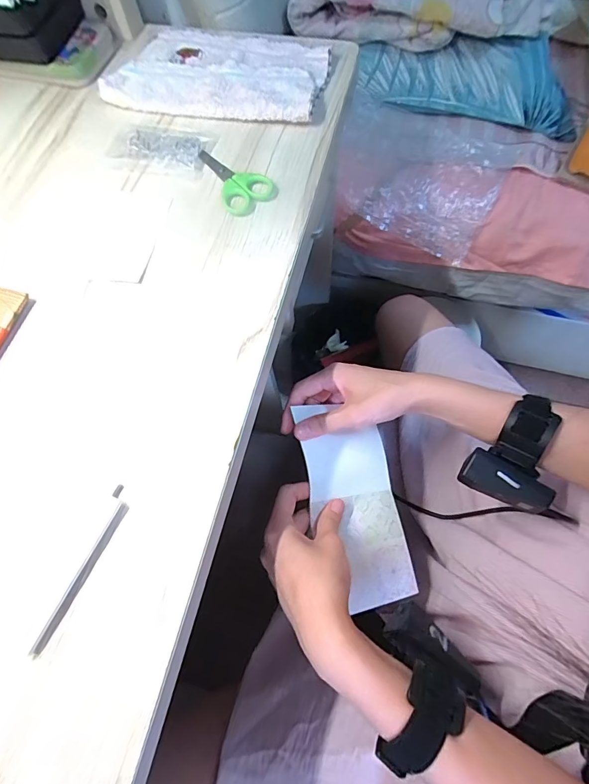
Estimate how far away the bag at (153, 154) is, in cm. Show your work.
Opposite edges: (108, 150), (205, 166)
Actual size ≈ 9.7 cm
Size in the image = √((205 - 108)² + (166 - 150)²) = 98 px
Focal length ≈ 400 px
Distance from the camera = focal length · actual size / size in the image = 400 · 9.7 / 98 = 39.6 cm
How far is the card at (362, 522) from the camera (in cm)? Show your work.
Opposite edges: (326, 404), (377, 608)
Actual size ≈ 20.8 cm
Size in the image = √((377 - 326)² + (608 - 404)²) = 210 px
Distance from the camera = focal length · actual size / size in the image = 400 · 20.8 / 210 = 39.6 cm
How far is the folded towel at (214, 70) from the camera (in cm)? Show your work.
Opposite edges: (101, 74), (319, 94)
Actual size ≈ 23.8 cm
Size in the image = √((319 - 101)² + (94 - 74)²) = 219 px
Distance from the camera = focal length · actual size / size in the image = 400 · 23.8 / 219 = 43.5 cm
